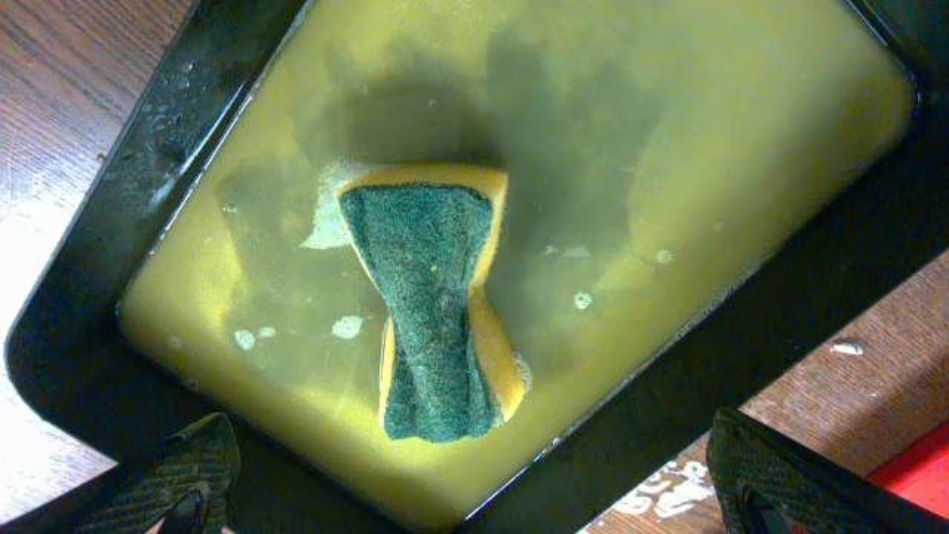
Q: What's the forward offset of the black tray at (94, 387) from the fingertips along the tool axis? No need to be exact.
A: 6 centimeters.
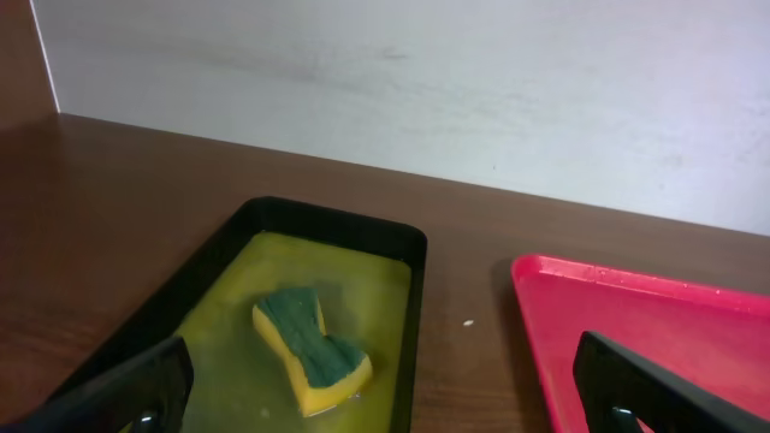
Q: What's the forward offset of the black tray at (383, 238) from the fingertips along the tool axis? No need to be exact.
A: 29 centimeters.
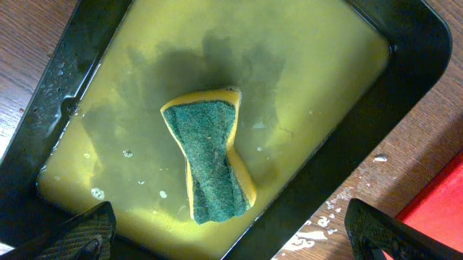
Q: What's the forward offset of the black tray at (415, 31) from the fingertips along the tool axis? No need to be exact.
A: 9 centimeters.
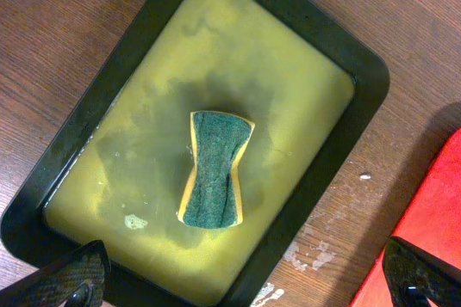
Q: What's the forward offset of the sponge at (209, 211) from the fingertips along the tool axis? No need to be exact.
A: 10 centimeters.
